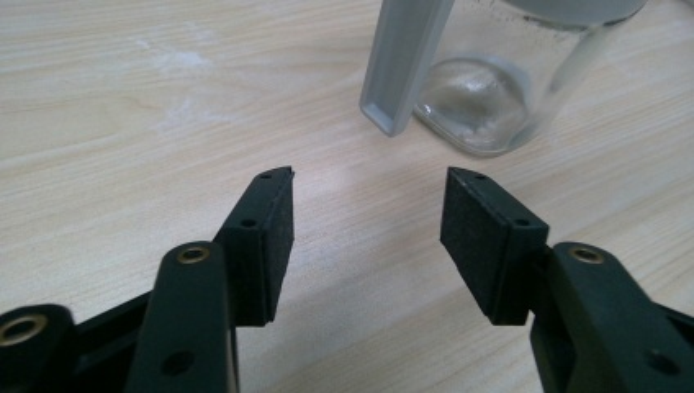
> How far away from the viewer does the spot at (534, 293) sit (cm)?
7.9 centimetres.
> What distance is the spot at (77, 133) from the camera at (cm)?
15.6 centimetres.
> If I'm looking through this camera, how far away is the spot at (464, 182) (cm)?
9.9 centimetres.
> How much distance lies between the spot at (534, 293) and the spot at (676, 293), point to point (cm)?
11.0 centimetres.
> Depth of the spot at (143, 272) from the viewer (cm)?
12.5 centimetres.
